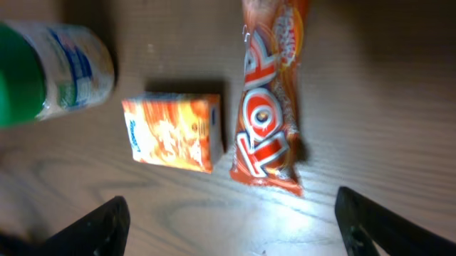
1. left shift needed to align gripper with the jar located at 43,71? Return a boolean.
True
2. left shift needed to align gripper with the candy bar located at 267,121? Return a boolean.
False
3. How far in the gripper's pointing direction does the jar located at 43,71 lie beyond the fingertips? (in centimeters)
7.9 cm.
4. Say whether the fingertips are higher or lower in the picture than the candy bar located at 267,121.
Lower.
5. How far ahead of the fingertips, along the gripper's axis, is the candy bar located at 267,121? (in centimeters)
5.2 cm.
